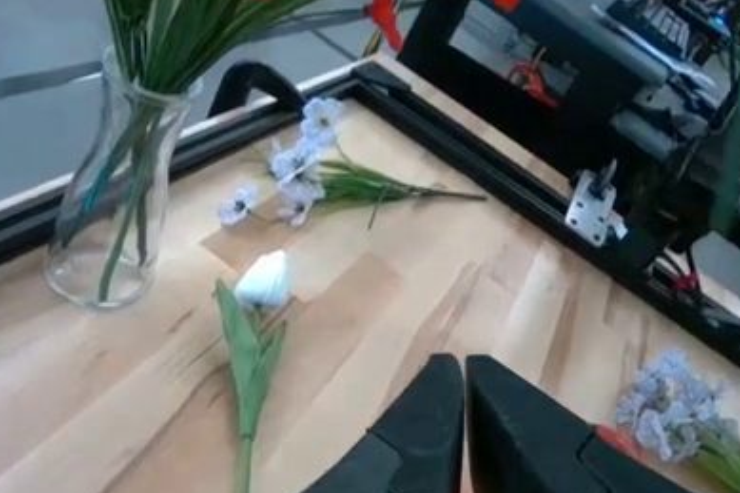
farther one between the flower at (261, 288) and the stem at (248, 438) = flower
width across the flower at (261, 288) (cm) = 3
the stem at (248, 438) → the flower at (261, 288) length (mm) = 98
